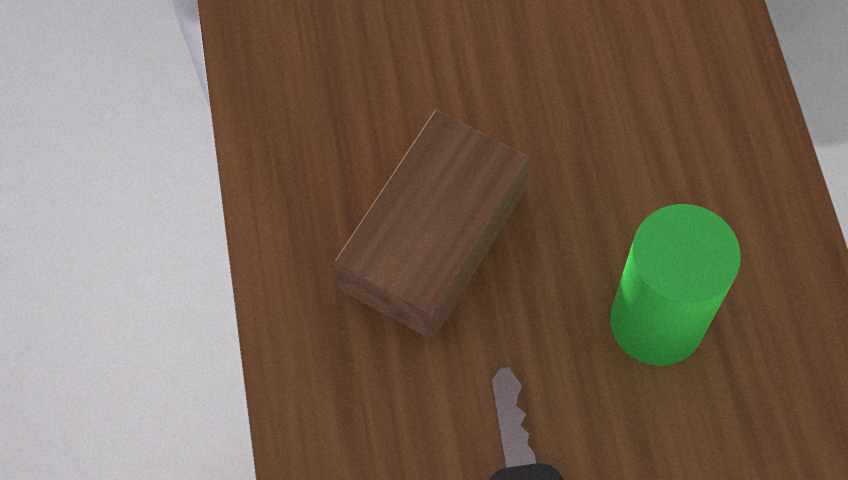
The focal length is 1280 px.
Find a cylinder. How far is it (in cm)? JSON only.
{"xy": [673, 283], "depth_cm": 32.0}
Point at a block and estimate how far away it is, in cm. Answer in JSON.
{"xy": [432, 224], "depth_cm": 35.9}
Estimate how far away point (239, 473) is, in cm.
96.5
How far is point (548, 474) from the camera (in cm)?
35.0
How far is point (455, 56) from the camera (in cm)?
40.6
